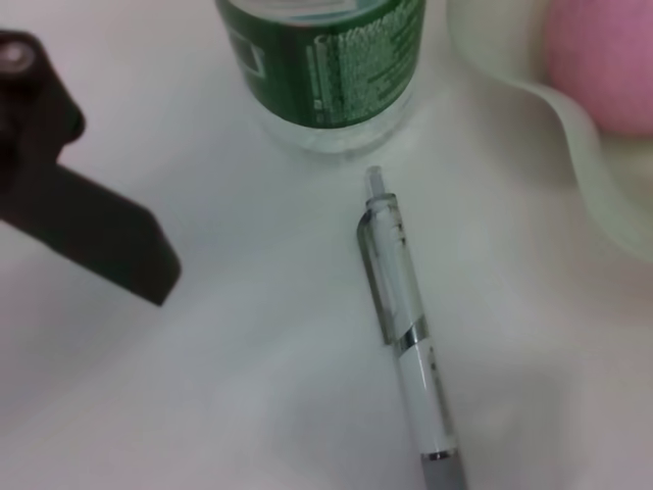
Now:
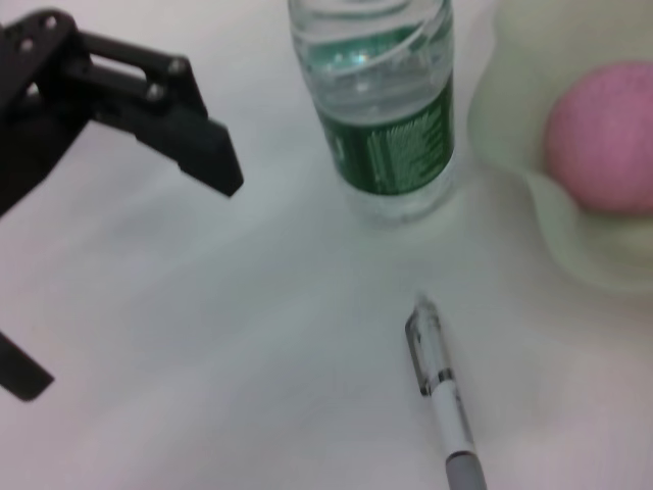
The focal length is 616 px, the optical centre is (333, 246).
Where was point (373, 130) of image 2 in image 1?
[318, 33]
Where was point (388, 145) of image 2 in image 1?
[339, 56]
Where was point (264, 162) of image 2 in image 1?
[137, 74]
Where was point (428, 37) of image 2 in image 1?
out of view
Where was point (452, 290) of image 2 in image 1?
[421, 251]
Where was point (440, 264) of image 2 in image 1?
[402, 216]
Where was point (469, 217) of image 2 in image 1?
[436, 147]
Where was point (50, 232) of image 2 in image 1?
out of view
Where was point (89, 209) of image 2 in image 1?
out of view
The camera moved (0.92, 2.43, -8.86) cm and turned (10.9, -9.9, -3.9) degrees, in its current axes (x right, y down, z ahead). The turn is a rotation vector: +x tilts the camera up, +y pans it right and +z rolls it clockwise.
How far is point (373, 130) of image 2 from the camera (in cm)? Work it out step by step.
Match in image 1: (318, 33)
Lens distortion: small
Corrected for the turn = (318, 33) rotated by (-10.9, 9.9, 3.9) degrees = (434, 159)
Disparity in x = 434 - 373 = 61 px
Pixels from centre = 434 - 333 = 101 px
Depth = (focal length · move right - pixels from centre · move ahead) / disparity = (616 · 0.92 - 101 · (-8.86)) / 61 = (566.72 - (-894.86)) / 61 = 1461.58 / 61 = 24.0 cm
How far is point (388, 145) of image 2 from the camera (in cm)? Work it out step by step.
Match in image 1: (339, 56)
Lens distortion: small
Corrected for the turn = (339, 56) rotated by (-10.9, 9.9, 3.9) degrees = (453, 181)
Disparity in x = 453 - 388 = 65 px
Pixels from centre = 453 - 333 = 120 px
Depth = (focal length · move right - pixels from centre · move ahead) / disparity = (616 · 0.92 - 120 · (-8.86)) / 65 = (566.72 - (-1063.2)) / 65 = 1629.92 / 65 = 25.1 cm
